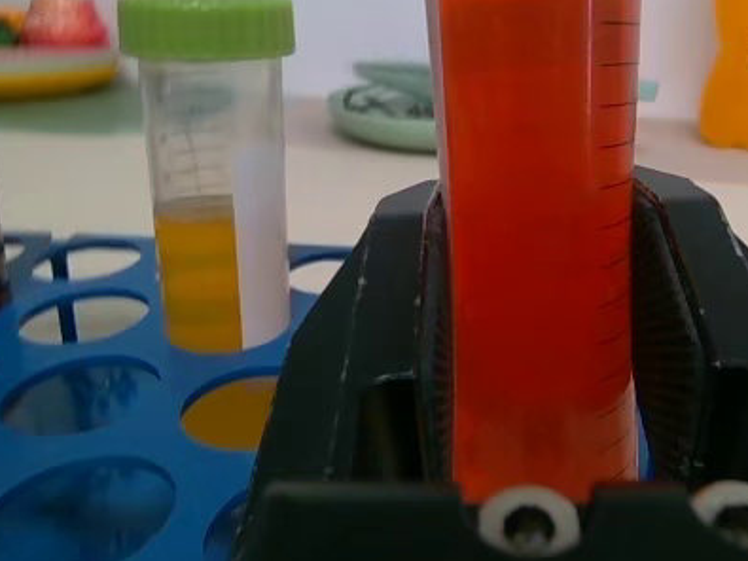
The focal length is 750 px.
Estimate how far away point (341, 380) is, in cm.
6.5
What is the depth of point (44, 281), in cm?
19.4
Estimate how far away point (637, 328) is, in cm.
9.2
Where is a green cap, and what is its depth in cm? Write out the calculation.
Location: (190, 23)
Edge pixels: (118, 26), (292, 26)
Apparent size = 292 - 118 = 174 px
Actual size: about 3.4 cm
Depth = focal length * actual size / apparent size = 750 * 3.4 / 174 = 14.7 cm
